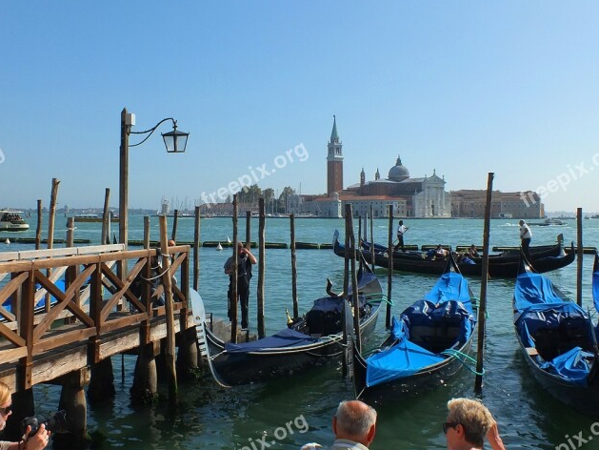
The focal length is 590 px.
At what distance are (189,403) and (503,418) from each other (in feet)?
10.5

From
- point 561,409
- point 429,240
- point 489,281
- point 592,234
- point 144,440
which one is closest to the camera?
point 144,440

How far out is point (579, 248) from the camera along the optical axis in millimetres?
10029

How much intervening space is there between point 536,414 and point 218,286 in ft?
37.6

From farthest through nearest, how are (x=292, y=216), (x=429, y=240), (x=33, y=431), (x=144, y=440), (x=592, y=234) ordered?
1. (x=592, y=234)
2. (x=429, y=240)
3. (x=292, y=216)
4. (x=144, y=440)
5. (x=33, y=431)

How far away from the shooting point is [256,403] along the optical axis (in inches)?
248

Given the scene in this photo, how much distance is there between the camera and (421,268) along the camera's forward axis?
20.3 metres

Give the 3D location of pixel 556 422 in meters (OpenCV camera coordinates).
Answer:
(2.50, 1.92, 5.92)

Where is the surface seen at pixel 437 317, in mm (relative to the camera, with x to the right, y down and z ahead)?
(1851, 1232, 8077)

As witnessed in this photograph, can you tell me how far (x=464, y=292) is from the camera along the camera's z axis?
10281 mm

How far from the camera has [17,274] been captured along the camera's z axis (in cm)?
448

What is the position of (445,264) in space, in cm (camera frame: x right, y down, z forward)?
(471, 127, 1942)

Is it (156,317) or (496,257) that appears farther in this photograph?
(496,257)

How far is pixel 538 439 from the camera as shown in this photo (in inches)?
219

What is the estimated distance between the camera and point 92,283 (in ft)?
17.1

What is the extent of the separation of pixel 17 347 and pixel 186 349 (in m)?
2.88

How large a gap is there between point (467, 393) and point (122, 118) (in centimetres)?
494

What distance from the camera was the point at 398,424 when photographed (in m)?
5.79

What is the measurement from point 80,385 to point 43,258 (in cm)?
113

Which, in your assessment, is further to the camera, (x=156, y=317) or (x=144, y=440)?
(x=156, y=317)

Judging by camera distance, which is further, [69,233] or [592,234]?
[592,234]

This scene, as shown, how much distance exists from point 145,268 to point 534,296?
661cm

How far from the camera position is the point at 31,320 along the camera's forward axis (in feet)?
14.3
